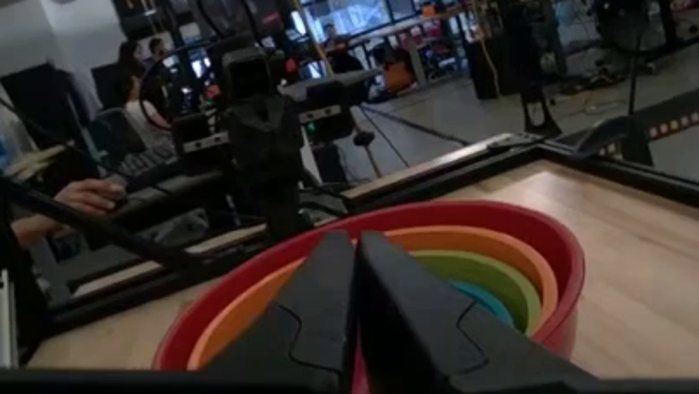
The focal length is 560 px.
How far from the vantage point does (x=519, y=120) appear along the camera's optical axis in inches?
142.29

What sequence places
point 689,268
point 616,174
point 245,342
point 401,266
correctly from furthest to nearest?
point 616,174 → point 689,268 → point 401,266 → point 245,342

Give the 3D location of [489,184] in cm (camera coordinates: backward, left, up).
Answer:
(-77.3, -18.4, 1.7)

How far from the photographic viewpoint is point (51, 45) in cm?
463.6

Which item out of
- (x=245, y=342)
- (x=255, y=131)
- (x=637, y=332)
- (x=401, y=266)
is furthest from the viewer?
(x=255, y=131)

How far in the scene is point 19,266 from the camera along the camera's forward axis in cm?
67.5

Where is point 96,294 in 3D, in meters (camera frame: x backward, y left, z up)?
(-0.742, 0.341, -0.131)

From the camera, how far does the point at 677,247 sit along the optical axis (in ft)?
1.633

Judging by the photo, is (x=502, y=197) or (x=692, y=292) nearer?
(x=692, y=292)

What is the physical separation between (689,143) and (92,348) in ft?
9.944

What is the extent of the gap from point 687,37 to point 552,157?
3890mm

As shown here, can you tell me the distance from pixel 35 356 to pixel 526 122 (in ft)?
10.629

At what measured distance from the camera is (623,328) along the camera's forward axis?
0.417 meters

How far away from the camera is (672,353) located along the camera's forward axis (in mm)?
381

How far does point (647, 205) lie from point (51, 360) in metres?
0.660

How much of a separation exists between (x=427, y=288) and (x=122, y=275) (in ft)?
2.658

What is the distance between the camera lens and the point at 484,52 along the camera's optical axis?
405.4cm

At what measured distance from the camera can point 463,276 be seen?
0.362 meters

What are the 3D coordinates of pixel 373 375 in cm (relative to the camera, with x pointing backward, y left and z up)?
(-9.2, -0.4, -2.8)

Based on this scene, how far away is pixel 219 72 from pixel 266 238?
0.266m

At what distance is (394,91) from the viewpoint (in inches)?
211.50

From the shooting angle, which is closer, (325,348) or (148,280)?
(325,348)

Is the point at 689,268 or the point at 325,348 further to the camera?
the point at 689,268
